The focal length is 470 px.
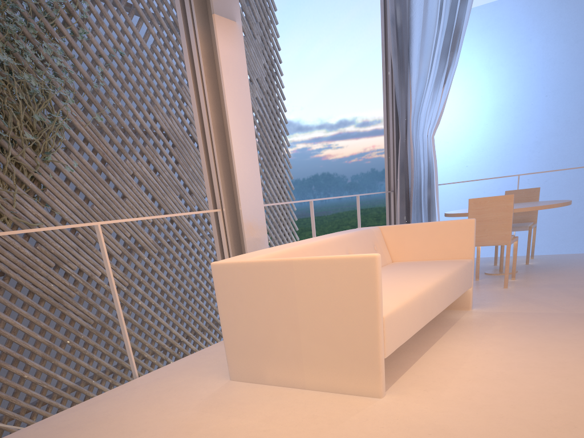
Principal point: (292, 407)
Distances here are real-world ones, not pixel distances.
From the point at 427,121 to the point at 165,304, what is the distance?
7.35 ft

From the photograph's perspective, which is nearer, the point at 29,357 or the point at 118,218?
the point at 29,357

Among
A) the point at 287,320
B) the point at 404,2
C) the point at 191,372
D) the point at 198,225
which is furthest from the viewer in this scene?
the point at 198,225

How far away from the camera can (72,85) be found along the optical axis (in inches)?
111

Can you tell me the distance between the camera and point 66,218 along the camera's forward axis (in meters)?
2.86

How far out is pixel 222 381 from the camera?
1437mm

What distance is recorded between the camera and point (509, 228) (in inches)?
83.5

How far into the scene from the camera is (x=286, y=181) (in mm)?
5311

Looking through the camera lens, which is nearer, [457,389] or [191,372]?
[457,389]

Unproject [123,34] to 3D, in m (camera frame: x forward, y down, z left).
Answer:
(3.20, -2.54, 1.15)

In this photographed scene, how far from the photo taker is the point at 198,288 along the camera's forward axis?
404 centimetres

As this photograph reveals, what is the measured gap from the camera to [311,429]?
106 cm

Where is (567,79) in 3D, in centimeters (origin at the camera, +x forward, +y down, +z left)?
(720, -503, -423)

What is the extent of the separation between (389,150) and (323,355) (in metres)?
2.57

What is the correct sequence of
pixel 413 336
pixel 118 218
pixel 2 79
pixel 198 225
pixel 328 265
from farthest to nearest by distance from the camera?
pixel 198 225, pixel 118 218, pixel 2 79, pixel 413 336, pixel 328 265

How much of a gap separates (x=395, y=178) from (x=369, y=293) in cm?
252

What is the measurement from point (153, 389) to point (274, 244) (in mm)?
4308

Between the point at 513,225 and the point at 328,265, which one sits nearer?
the point at 328,265

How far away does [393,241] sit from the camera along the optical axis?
1961mm

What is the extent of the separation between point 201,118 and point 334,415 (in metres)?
1.31

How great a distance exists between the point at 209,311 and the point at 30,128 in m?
1.89

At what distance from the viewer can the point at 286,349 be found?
1276 mm

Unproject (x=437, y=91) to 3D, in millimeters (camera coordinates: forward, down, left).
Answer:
(2872, -1935, -892)
